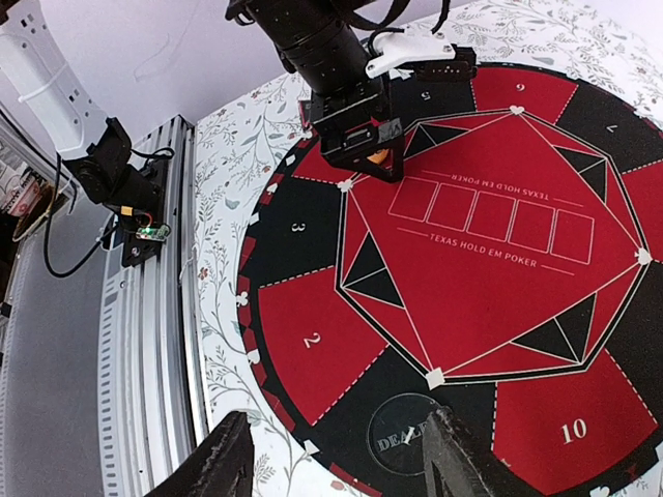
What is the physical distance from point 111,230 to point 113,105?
0.250 meters

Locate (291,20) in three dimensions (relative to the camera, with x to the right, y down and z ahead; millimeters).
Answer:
(-29, -157, 209)

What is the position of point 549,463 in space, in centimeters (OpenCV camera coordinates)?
(14.6, 14.6, 17.6)

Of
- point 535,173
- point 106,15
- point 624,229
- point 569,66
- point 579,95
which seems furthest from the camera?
point 106,15

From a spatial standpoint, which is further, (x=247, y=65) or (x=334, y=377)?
(x=247, y=65)

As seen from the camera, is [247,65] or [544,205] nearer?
[544,205]

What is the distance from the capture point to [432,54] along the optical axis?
24.1cm

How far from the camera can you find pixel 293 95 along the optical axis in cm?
48.0

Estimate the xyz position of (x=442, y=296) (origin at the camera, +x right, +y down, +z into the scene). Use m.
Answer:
(0.085, 0.039, 0.265)

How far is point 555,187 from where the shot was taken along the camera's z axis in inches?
10.68

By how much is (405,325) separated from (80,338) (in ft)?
1.413

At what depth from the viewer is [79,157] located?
1.083 ft

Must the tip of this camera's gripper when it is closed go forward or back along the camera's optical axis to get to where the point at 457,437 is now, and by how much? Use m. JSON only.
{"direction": "back", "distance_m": 0.020}

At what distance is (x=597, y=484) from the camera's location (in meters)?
0.154

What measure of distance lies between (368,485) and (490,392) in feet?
0.358

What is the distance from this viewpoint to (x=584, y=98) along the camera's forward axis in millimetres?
304

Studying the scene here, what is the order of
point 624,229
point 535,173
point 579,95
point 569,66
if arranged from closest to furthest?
1. point 624,229
2. point 535,173
3. point 579,95
4. point 569,66

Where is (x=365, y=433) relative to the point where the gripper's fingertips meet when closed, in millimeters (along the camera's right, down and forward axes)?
(22, 84, 139)

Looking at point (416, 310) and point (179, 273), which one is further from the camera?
point (179, 273)

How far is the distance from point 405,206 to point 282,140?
7.89 inches

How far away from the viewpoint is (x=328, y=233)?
1.088 ft

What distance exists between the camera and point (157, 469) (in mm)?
266

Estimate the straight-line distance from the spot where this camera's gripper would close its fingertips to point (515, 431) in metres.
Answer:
0.177

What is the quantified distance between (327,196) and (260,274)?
103 millimetres

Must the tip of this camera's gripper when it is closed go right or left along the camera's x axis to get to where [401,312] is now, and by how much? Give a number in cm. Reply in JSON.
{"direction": "right", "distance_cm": 5.2}

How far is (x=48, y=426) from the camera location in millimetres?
337

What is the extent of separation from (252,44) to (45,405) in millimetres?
662
